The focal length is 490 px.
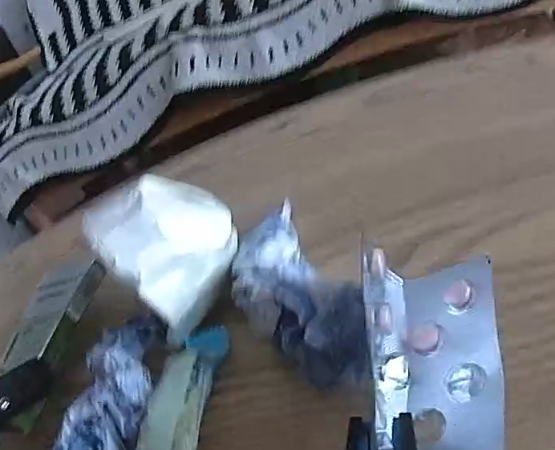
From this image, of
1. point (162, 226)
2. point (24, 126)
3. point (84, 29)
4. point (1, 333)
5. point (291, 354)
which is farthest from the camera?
point (84, 29)

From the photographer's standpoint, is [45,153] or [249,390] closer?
[249,390]

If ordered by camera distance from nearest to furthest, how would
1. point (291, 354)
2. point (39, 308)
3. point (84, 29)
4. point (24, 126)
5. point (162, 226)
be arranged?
point (291, 354) < point (162, 226) < point (39, 308) < point (24, 126) < point (84, 29)

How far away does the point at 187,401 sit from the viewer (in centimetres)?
16.6

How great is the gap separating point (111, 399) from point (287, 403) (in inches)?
2.61

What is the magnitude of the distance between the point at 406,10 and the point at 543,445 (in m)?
0.885

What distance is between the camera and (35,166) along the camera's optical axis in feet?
3.480

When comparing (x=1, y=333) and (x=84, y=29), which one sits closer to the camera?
(x=1, y=333)

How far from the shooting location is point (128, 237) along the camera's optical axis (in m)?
0.188

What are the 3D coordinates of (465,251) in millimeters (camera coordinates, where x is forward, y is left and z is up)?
(187, -75, -9)

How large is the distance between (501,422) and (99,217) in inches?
6.81

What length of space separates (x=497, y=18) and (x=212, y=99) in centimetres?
59.0

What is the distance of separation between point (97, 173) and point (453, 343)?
1.069 meters

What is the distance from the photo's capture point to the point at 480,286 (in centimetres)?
13.2

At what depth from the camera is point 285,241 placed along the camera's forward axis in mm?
205

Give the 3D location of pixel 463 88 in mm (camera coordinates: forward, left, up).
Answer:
(291, -113, 91)

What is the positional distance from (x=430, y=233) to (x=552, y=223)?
52 mm

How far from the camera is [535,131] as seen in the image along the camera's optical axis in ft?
0.749

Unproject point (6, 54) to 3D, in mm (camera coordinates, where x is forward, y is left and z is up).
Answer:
(1545, 1022, 660)

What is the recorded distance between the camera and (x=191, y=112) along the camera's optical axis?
3.267 ft

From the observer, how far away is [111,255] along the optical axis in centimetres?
18.5

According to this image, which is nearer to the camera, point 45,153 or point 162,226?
point 162,226

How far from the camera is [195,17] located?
0.933 metres
